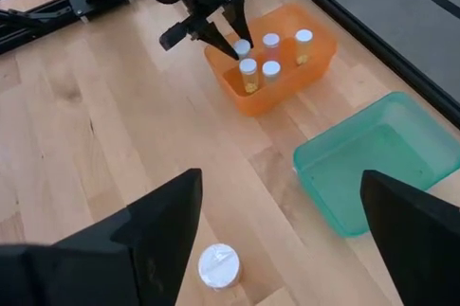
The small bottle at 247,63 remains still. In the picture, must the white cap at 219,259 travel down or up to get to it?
up
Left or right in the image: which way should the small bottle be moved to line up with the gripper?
right
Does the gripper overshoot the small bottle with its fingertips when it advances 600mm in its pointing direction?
Yes.
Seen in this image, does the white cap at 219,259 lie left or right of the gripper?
left
